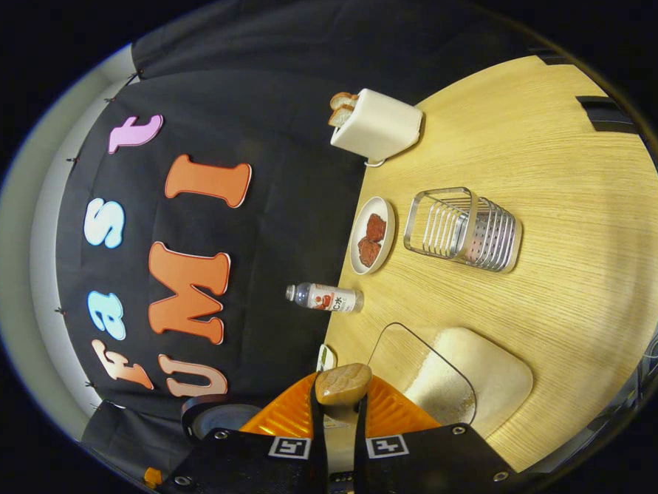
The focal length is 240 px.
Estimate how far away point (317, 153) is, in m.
0.735
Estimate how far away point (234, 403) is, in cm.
36.5
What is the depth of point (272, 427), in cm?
7.7
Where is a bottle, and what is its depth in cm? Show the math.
Position in the image: (312, 295)
Opposite edges: (286, 292), (362, 303)
Span in pixels = √((362 - 286)² + (303 - 292)²) = 77 px
True span ≈ 18.7 cm
Depth = focal length × true span / span in pixels = 240 × 18.7 / 77 = 58.3 cm
